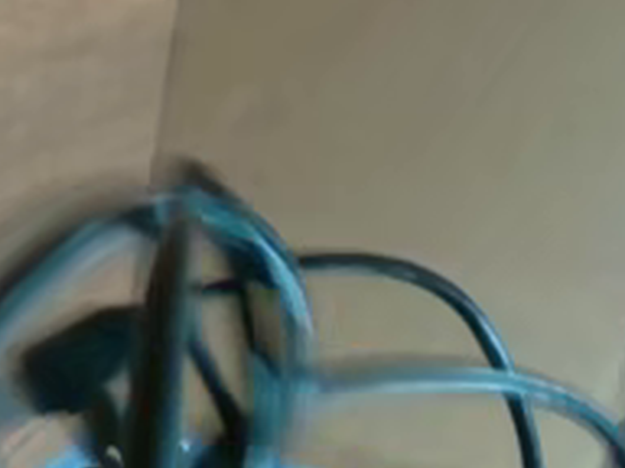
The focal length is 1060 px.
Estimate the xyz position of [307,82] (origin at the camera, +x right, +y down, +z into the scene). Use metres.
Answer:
(-0.007, -0.127, 0.888)

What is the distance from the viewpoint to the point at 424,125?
874mm

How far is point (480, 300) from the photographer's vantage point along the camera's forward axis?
35.74 inches

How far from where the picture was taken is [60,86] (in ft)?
2.36

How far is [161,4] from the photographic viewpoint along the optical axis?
0.87 meters

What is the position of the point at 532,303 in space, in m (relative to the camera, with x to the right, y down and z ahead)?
(0.173, 0.054, 0.897)

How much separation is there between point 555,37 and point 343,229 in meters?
0.23

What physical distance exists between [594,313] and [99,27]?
1.476ft

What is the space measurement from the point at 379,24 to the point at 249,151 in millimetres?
158

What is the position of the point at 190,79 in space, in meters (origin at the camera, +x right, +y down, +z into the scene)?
(-0.108, -0.135, 0.914)

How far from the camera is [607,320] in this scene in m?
0.89

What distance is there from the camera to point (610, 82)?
0.83m

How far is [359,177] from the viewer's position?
902 mm

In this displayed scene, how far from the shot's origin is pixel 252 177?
92.7 centimetres

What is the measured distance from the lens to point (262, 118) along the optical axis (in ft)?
2.98

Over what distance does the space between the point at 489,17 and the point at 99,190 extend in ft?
1.10
